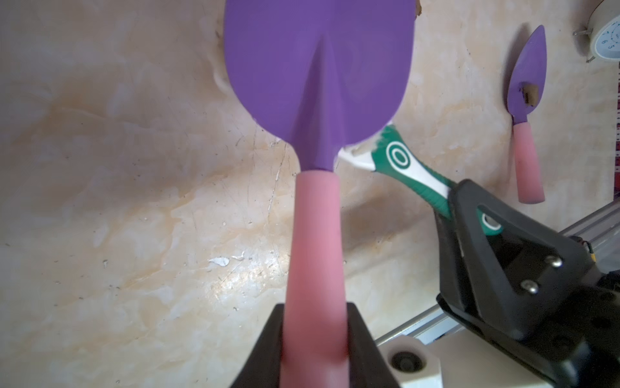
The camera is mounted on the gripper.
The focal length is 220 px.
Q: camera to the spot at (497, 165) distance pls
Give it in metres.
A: The depth is 0.306 m.
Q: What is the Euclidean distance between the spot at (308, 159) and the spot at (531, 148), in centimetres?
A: That's roughly 35.8 cm.
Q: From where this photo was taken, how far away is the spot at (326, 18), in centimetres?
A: Depth: 8.8 cm.
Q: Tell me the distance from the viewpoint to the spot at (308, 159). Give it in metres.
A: I'd say 0.088 m.
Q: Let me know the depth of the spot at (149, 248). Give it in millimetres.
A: About 181 mm from the camera.
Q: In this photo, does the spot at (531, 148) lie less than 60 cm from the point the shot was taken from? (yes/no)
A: yes
